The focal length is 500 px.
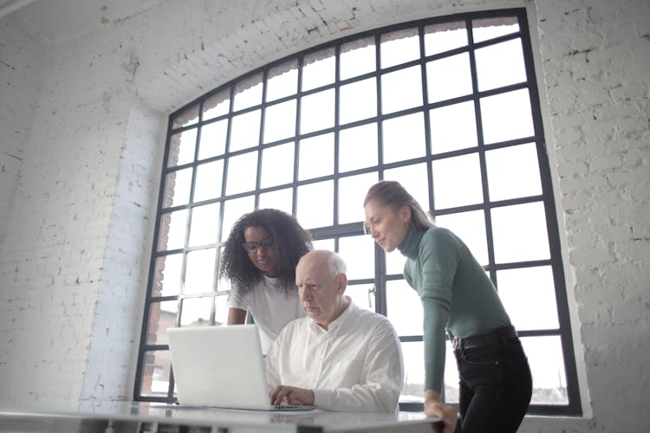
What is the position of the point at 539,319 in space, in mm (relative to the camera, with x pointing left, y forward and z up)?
(-1154, 2684, -553)

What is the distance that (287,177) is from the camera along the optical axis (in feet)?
12.8

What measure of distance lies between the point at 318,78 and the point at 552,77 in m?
1.92

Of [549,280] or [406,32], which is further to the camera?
[406,32]

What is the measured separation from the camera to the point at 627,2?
2607mm

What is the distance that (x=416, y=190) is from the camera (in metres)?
3.29

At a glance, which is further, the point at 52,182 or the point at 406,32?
the point at 52,182

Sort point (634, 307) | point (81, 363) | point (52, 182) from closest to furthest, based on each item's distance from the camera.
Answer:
point (634, 307) → point (81, 363) → point (52, 182)

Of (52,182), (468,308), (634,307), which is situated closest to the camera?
(468,308)

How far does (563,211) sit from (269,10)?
2.67 meters

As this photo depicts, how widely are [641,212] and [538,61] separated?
1268 millimetres

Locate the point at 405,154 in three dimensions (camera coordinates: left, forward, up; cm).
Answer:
(-55, 341, 42)

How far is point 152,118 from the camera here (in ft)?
15.3

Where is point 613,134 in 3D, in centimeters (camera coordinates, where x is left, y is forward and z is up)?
(-141, 243, 40)

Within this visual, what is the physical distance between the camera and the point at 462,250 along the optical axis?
174 cm

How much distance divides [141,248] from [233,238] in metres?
1.99

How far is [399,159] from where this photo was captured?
3412 millimetres

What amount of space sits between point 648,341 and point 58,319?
157 inches

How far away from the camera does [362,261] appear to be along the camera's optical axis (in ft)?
10.9

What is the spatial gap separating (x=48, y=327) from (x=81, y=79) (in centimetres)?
238

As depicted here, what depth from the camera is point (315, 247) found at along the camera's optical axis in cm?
355

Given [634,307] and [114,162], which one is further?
[114,162]

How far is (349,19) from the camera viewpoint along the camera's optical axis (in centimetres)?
386
